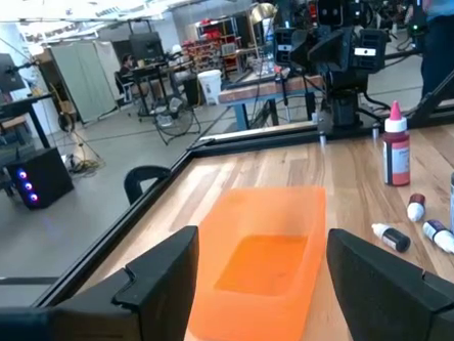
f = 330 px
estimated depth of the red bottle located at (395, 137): 17.9in
